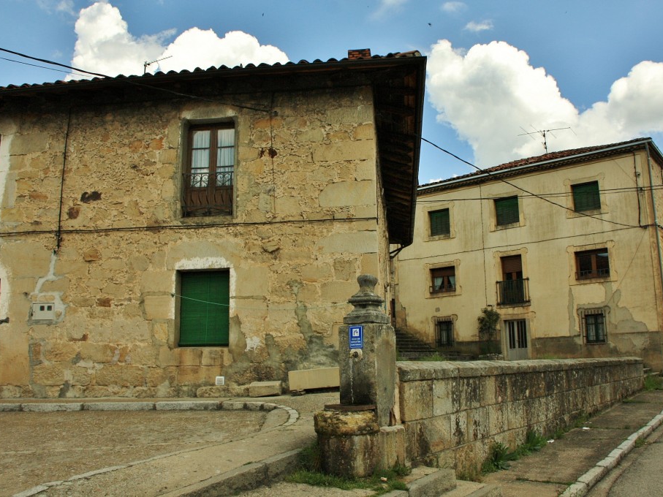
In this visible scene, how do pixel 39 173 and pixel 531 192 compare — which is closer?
pixel 39 173

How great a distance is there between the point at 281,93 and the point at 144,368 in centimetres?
463

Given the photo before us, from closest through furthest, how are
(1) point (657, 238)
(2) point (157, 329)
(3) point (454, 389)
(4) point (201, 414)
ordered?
(3) point (454, 389) → (4) point (201, 414) → (2) point (157, 329) → (1) point (657, 238)

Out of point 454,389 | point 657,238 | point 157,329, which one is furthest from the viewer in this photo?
point 657,238

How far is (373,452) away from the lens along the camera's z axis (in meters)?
4.10

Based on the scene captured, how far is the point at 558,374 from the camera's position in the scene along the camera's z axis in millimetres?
8431

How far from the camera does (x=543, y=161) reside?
828 inches

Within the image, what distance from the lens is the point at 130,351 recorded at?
8.56 meters

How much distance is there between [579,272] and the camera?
66.2 ft

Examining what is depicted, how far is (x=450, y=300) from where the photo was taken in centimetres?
2301

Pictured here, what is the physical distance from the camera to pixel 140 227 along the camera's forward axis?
887 cm

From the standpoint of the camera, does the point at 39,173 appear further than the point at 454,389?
Yes

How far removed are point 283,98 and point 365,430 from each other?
6103 millimetres

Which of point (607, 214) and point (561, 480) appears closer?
point (561, 480)

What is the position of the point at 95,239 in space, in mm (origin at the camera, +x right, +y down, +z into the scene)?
(-3649, -142, 8970)

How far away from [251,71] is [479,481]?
6.24 metres

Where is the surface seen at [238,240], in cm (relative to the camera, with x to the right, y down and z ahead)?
(-139, -13, 863)

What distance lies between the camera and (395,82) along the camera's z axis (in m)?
8.55

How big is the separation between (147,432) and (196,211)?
13.5 feet

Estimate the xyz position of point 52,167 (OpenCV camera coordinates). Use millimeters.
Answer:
(-4479, -1308, 9323)

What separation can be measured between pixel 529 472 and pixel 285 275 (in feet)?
13.7

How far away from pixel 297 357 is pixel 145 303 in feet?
8.06

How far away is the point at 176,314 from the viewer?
28.3ft
